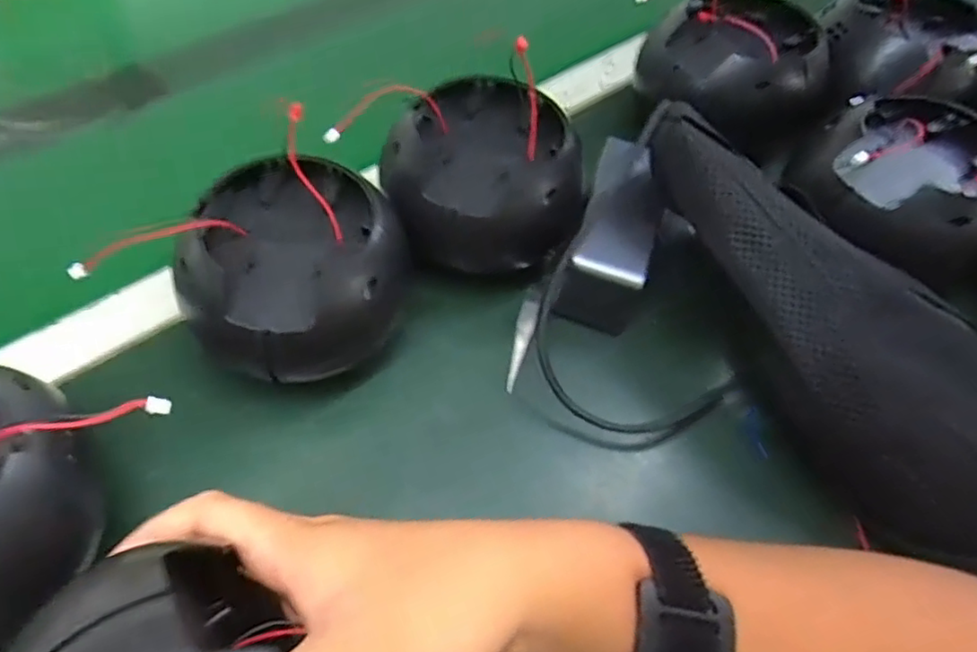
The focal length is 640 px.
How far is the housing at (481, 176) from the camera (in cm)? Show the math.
Edges: (378, 176), (584, 176)
Real size ≈ 13.7 cm
Size in the image = 584 − 378 = 206 px
Distance from the camera = focal length × real size / size in the image = 640 × 13.7 / 206 = 42.6 cm
